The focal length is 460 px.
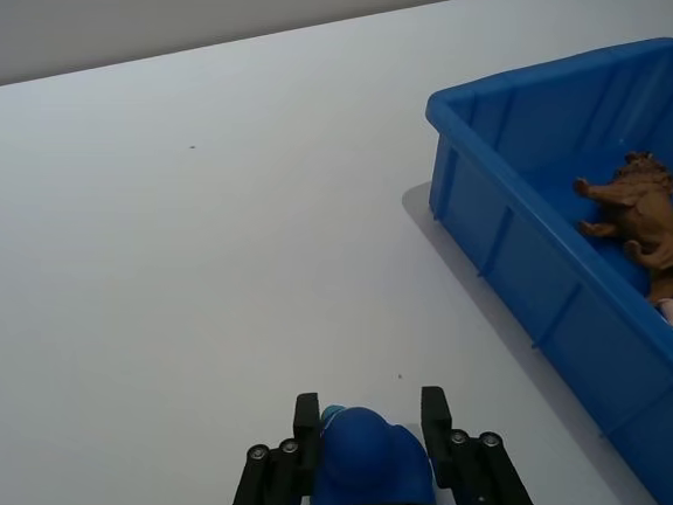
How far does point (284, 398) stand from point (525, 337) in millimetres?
119

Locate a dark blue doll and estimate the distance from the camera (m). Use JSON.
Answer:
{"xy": [365, 462], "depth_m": 0.147}

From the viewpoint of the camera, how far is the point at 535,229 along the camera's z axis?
17.9cm

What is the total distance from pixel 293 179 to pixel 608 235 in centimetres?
18.5

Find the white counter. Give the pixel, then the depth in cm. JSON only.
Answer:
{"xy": [203, 272], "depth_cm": 24.7}

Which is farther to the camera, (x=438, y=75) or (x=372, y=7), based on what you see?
(x=372, y=7)

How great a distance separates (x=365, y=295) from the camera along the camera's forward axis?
0.784 feet

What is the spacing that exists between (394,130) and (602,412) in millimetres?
220

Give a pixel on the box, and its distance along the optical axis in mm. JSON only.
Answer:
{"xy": [531, 284], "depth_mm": 206}

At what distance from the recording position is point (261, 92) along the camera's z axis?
1.169 feet

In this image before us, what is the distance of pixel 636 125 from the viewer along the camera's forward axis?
0.985ft

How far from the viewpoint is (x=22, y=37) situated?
35.4cm

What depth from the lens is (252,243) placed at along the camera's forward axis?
0.260 metres

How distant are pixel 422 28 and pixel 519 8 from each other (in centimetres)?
11.6

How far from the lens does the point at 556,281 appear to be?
0.187 metres

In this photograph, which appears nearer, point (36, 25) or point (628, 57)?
point (628, 57)

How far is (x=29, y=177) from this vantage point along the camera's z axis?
29.2 cm

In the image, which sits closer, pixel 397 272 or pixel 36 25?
pixel 397 272

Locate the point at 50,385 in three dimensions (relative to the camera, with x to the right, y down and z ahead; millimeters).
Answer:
(-128, 59, 207)

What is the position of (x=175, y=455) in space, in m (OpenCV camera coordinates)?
(-0.066, 0.083, 0.189)
